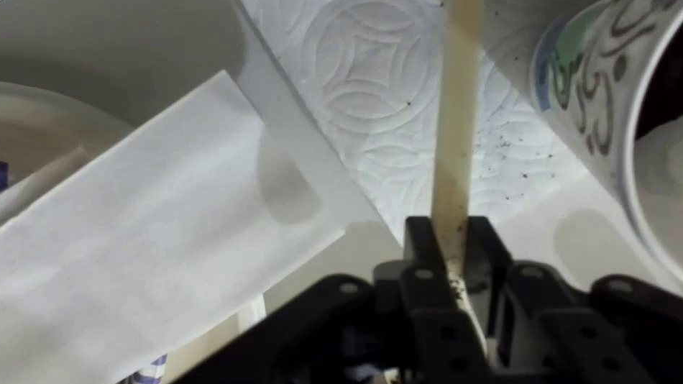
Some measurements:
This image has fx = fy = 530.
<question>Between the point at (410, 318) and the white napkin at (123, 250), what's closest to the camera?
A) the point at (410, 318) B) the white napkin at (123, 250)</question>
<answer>A</answer>
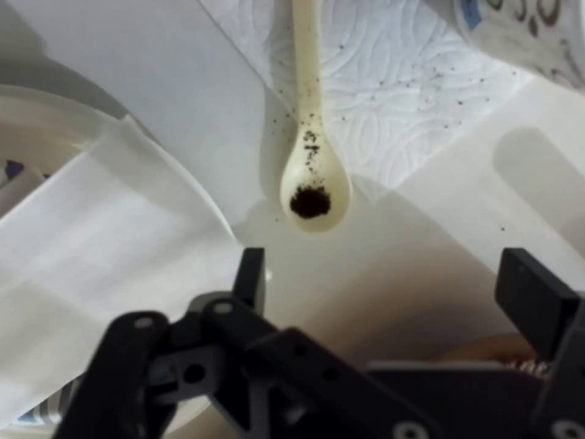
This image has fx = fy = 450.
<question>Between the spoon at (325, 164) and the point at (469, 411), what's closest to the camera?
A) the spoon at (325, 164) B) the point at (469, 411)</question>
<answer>B</answer>
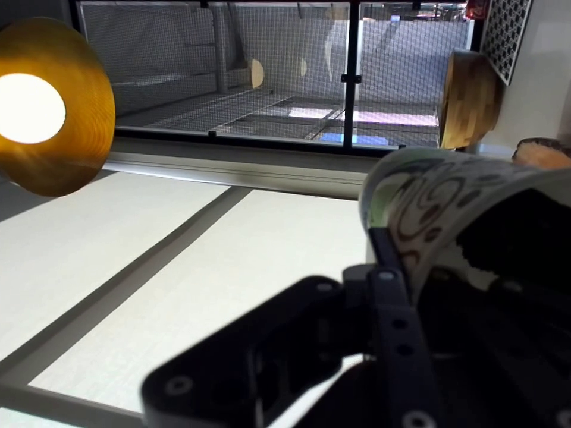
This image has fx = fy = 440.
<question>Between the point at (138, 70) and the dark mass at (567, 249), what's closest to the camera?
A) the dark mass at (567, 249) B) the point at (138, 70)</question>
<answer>A</answer>
